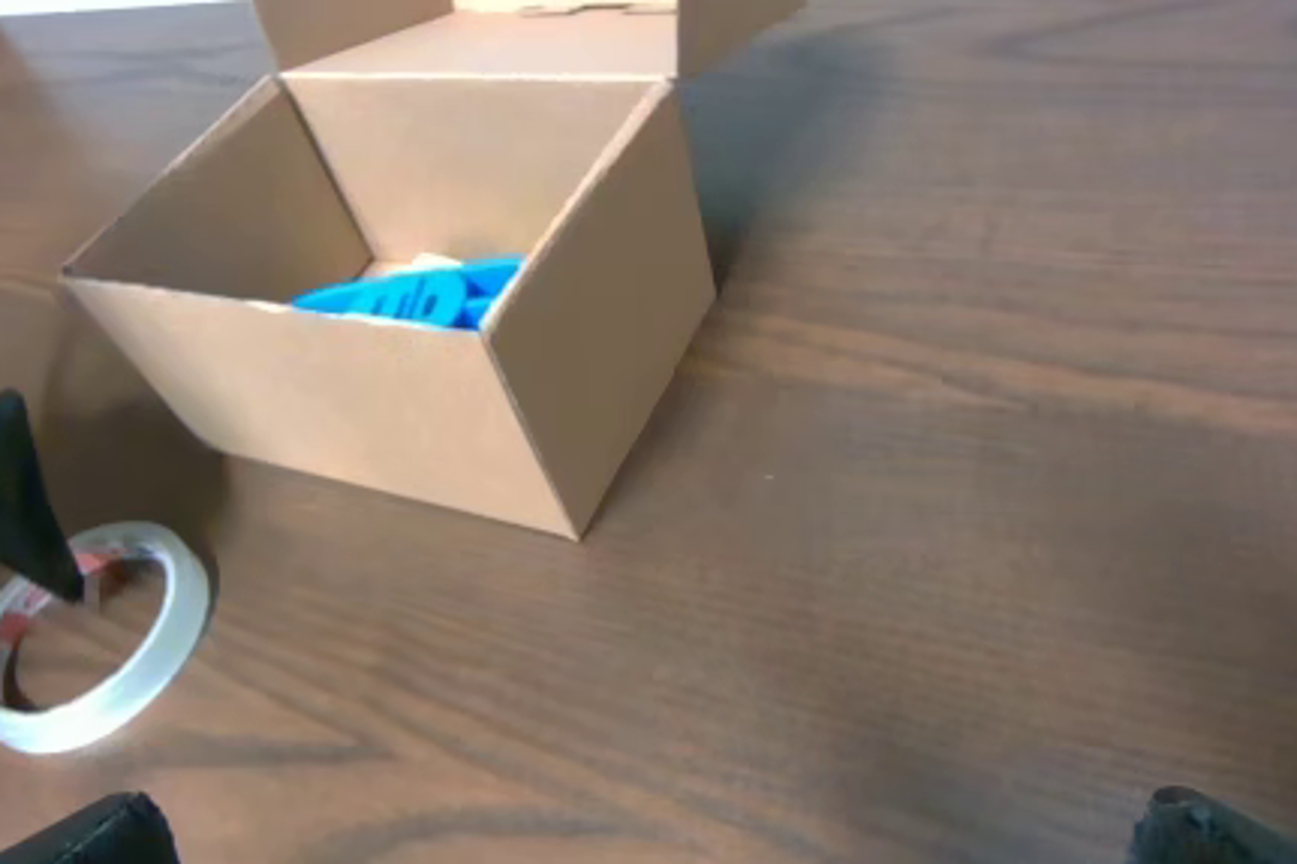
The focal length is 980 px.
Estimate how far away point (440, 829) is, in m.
0.292
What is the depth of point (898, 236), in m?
0.414
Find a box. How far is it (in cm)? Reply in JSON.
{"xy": [461, 127], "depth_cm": 39.8}
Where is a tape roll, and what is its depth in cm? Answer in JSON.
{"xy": [55, 730], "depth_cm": 34.2}
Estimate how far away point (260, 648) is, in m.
0.352
